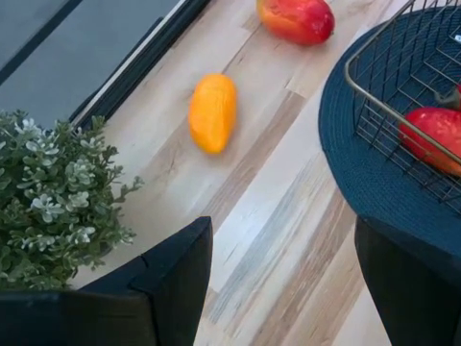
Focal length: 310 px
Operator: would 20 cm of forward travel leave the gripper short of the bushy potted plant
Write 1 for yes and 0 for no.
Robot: 0
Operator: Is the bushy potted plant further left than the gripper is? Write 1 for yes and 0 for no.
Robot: 1
